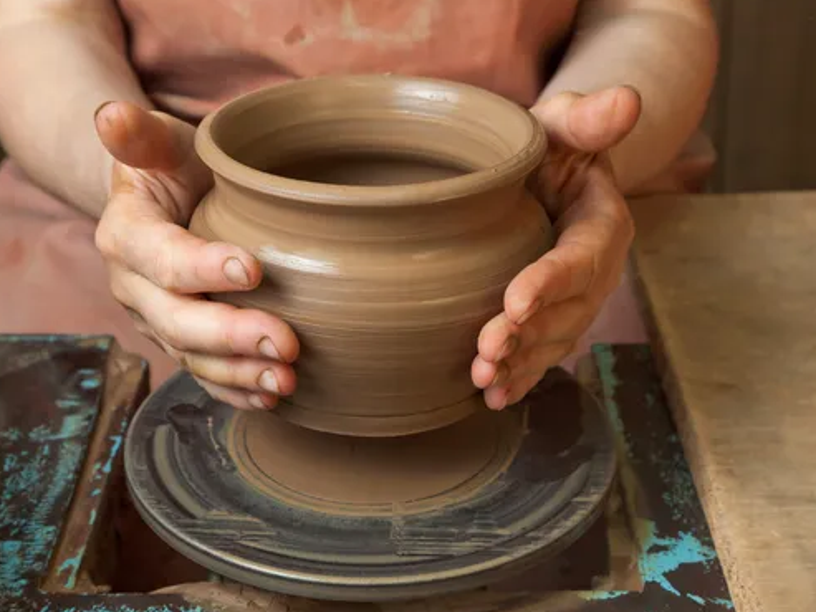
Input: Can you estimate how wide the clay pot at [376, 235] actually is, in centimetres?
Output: I'd say 17.8 cm.
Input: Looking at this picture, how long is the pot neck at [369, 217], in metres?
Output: 0.146 m or so.
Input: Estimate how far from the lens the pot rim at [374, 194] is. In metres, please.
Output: Estimated at 0.799 m.
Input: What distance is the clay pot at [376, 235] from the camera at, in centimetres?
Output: It's roughly 82.0 cm from the lens.
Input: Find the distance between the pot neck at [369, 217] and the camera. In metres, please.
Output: The pot neck at [369, 217] sits about 0.811 m away.
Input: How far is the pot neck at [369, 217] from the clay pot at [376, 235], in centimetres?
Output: Straight line: 1.2 cm.
